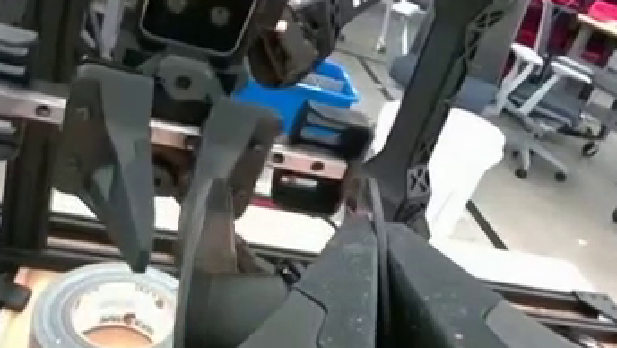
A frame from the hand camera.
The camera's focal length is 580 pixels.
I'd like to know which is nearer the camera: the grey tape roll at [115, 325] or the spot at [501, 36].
The grey tape roll at [115, 325].

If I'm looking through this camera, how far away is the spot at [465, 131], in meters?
1.923 meters.

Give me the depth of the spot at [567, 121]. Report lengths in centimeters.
364.2 centimeters.

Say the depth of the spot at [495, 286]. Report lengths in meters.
0.756 meters.

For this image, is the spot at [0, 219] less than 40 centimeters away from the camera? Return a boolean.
False

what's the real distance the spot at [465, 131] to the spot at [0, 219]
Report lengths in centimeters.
161.2 centimeters.

